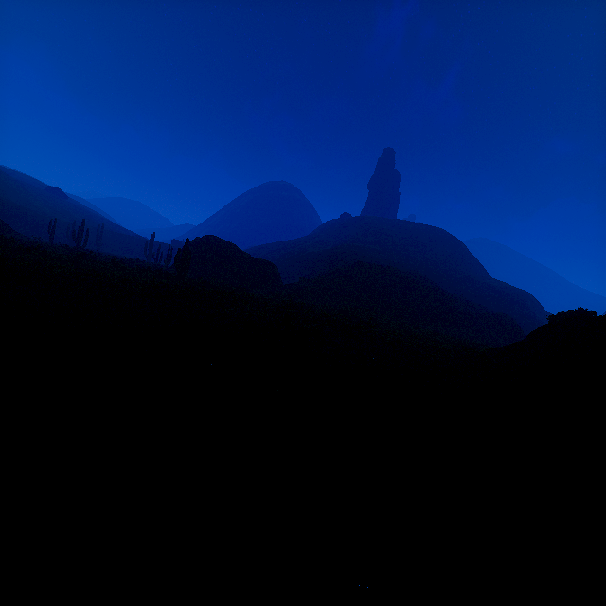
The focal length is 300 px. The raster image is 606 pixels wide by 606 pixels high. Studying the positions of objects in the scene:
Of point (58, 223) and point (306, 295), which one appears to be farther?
point (58, 223)

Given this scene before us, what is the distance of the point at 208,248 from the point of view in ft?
104

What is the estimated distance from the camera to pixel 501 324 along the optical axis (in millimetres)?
36312

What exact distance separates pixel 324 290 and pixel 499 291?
139ft

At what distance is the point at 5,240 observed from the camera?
1869 cm

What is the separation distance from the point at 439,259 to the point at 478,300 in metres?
12.9

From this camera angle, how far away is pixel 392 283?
1411 inches

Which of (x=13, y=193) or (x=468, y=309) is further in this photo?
(x=13, y=193)

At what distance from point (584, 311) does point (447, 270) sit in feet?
175

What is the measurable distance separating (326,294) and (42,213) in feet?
192

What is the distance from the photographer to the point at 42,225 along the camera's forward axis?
51.6 meters

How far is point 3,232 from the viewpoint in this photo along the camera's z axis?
29078 mm

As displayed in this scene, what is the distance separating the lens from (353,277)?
35.0 metres

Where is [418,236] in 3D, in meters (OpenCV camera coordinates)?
(26.89, -15.60, 70.81)

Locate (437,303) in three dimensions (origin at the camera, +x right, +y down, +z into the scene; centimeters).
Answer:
(1536, 5, 3450)

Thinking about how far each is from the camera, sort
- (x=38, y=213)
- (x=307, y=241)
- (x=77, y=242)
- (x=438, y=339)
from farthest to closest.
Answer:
(x=307, y=241) > (x=38, y=213) > (x=77, y=242) > (x=438, y=339)

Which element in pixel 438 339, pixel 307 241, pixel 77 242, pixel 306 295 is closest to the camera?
pixel 438 339

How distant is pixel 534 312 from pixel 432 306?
33.1 meters

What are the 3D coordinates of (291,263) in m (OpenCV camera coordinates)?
(-2.18, -7.23, 55.78)

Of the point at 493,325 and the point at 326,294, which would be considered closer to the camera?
the point at 326,294

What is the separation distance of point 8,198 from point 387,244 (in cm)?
7072

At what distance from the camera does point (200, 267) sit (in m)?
31.2

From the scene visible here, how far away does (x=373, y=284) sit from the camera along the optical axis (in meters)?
34.1
